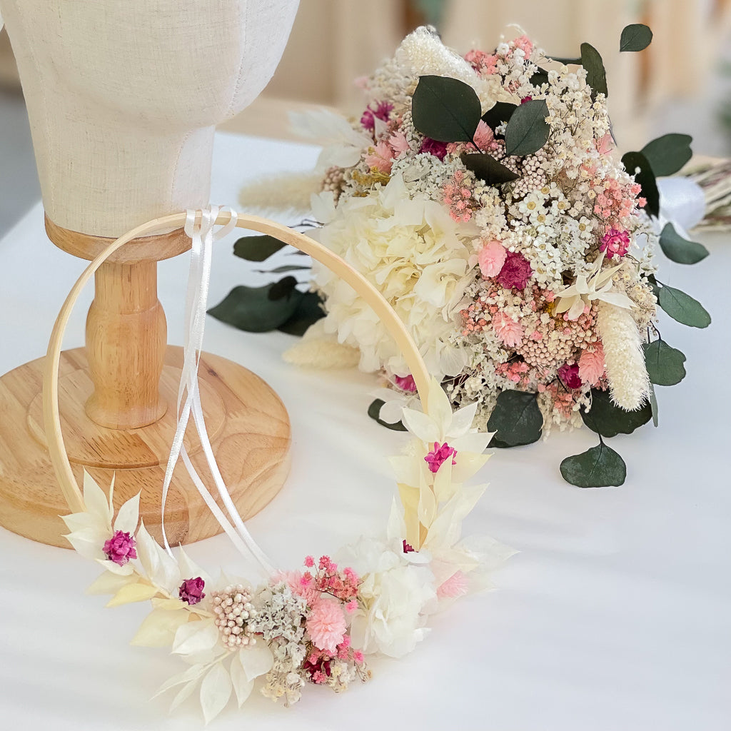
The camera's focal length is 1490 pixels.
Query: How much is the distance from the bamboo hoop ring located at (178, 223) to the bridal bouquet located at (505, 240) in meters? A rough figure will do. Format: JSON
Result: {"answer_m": 0.21}
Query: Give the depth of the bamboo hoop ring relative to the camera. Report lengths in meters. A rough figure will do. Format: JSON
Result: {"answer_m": 0.84}
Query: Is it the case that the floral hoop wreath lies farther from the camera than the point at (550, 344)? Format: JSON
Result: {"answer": false}
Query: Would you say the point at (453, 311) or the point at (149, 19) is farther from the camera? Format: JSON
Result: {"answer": "point at (453, 311)"}
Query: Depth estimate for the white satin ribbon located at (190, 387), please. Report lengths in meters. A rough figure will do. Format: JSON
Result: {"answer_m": 0.85}
